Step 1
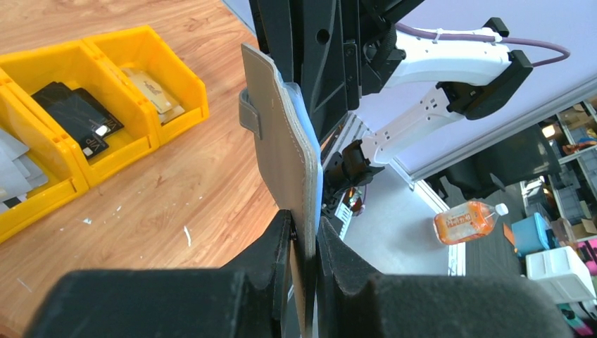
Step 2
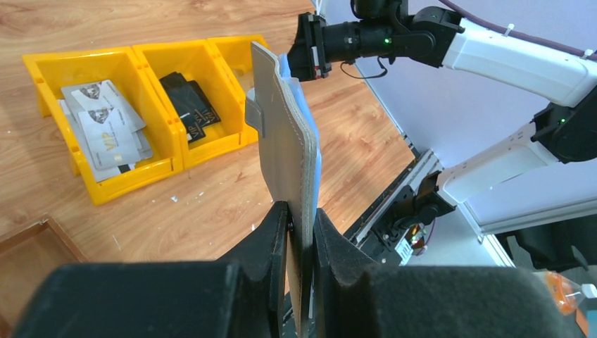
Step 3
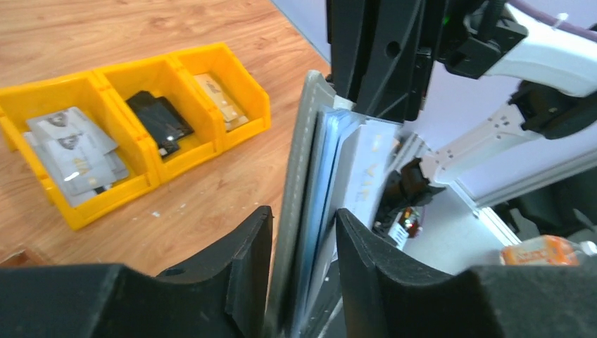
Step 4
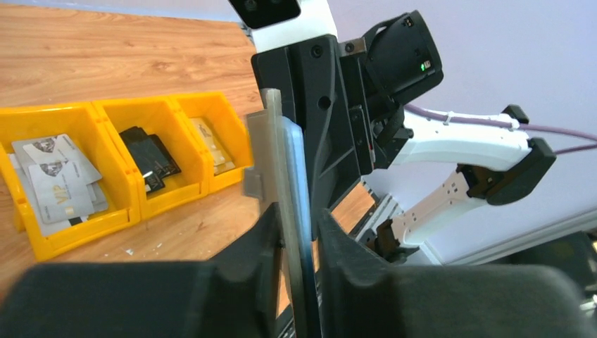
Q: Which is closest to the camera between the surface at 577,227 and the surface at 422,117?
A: the surface at 422,117
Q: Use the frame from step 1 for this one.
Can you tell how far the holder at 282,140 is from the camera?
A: 0.123m
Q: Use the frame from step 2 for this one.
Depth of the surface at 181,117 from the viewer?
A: 0.484m
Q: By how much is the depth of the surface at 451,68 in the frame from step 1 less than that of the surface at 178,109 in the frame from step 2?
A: 0.105m
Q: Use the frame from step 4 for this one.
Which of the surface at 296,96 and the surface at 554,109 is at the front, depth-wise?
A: the surface at 296,96
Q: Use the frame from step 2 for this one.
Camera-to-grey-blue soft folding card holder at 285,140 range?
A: 0.119m
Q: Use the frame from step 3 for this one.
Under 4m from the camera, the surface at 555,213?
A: yes
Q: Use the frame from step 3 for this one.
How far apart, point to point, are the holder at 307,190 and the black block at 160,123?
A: 0.453m
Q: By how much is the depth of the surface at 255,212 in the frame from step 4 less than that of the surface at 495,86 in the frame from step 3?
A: 0.147m
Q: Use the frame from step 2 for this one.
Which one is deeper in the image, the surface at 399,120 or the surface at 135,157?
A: the surface at 399,120
